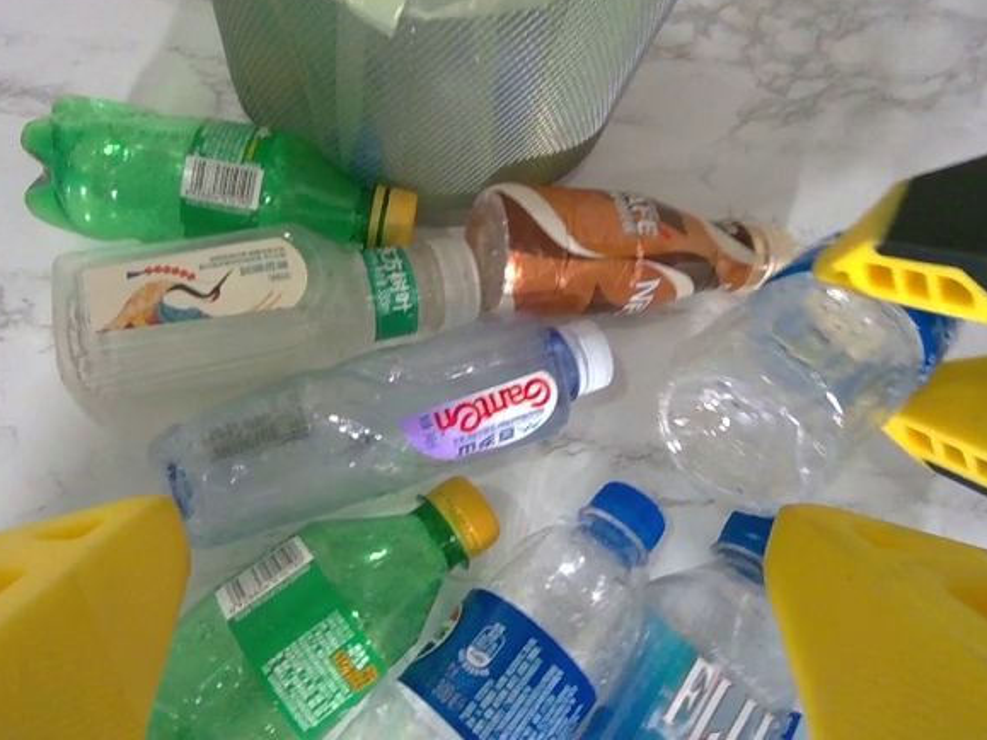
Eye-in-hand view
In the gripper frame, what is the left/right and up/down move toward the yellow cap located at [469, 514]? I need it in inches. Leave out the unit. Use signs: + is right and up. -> (-0.1, -4.2)
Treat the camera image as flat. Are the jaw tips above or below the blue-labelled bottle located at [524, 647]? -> Above.
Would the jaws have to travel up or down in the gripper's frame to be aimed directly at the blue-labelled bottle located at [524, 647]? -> down
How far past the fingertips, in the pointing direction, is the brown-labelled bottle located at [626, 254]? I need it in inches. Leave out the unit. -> 8.0
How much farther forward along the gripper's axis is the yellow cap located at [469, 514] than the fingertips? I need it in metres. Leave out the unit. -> 0.110
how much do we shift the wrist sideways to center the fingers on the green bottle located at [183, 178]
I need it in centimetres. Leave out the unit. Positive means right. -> -12.1
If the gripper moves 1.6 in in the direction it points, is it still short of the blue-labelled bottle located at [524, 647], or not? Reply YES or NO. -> YES.
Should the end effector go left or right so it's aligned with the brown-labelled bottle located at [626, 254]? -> right
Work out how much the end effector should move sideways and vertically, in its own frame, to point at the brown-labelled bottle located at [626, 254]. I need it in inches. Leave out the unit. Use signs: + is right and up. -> (2.5, -1.7)
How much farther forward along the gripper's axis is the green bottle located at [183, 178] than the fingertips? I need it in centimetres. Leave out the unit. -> 19.4
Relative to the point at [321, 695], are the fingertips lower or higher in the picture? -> Higher.
